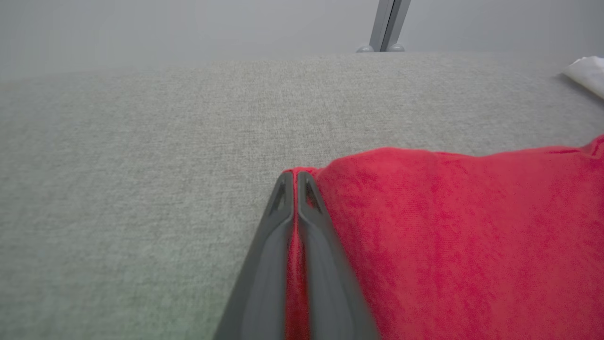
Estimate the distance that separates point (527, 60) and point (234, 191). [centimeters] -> 27.8 cm.
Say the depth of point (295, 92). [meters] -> 0.163 m.
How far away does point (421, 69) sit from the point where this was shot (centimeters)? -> 18.6 cm.
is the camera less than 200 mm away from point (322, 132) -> Yes.
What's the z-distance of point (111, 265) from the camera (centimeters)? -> 8.6 cm.
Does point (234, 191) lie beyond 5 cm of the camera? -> Yes.
